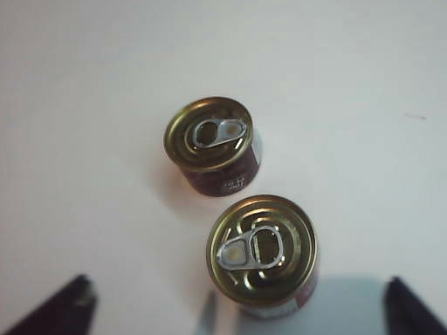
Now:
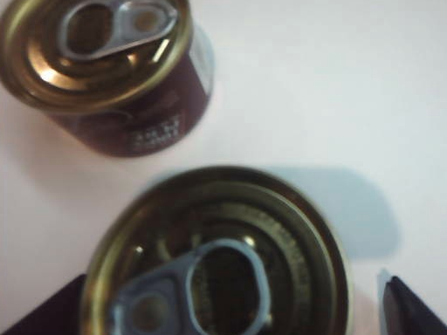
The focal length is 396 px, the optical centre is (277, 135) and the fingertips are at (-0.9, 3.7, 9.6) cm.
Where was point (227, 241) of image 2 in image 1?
[266, 226]
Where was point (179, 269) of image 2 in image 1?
[246, 237]
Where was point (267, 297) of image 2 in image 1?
[282, 249]
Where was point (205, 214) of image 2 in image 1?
[257, 215]
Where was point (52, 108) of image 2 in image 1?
[189, 168]
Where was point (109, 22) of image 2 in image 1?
[216, 130]
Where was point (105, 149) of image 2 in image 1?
[206, 192]
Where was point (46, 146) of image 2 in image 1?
[176, 190]
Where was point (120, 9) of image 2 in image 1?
[221, 124]
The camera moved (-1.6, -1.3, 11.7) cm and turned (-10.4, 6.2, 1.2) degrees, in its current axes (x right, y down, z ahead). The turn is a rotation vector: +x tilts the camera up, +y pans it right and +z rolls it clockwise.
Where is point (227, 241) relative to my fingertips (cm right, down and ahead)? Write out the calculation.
Match in image 1: (266, 226)
Lens distortion: small
Corrected for the turn = (266, 226) rotated by (10.4, -6.2, -1.2) degrees = (225, 154)
Parallax in y = 154 - 241 = -87 px
Pixels from centre = 154 - 135 = 19 px
Depth = (focal length × move down - pixels from centre × move ahead) / parallax = (396 × (-1.3) - 19 × 11.7) / (-87) = (-514.8 - 222.3) / (-87) = -737.1 / (-87) = 8.5 cm
Right of the camera = (x - centre x) × depth / focal length = (227 - 277) × 8.5 / 396 = -1.1 cm
Down from the camera = (y - centre y) × depth / focal length = (241 - 135) × 8.5 / 396 = 2.3 cm
Offset = (right, down, depth) - fingertips = (-1.1, 2.3, 8.5) - (-0.9, 3.7, 9.6) = (-0.2, -1.4, -1.1) cm
Would the fingertips close on that exact spot? no
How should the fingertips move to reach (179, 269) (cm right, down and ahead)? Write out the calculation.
Match in image 1: (246, 237)
Lens distortion: small
Corrected for the turn = (246, 237) rotated by (10.4, -6.2, -1.2) degrees = (205, 165)
Parallax in y = 165 - 269 = -104 px
Pixels from centre = 165 - 135 = 30 px
Depth = (focal length × move down - pixels from centre × move ahead) / parallax = (396 × (-1.3) - 30 × 11.7) / (-104) = (-514.8 - 351) / (-104) = -865.8 / (-104) = 8.3 cm
Right of the camera = (x - centre x) × depth / focal length = (179 - 277) × 8.3 / 396 = -2.1 cm
Down from the camera = (y - centre y) × depth / focal length = (269 - 135) × 8.3 / 396 = 2.8 cm
Offset = (right, down, depth) - fingertips = (-2.1, 2.8, 8.3) - (-0.9, 3.7, 9.6) = (-1.2, -0.9, -1.3) cm
Would the fingertips close on that exact spot? maybe
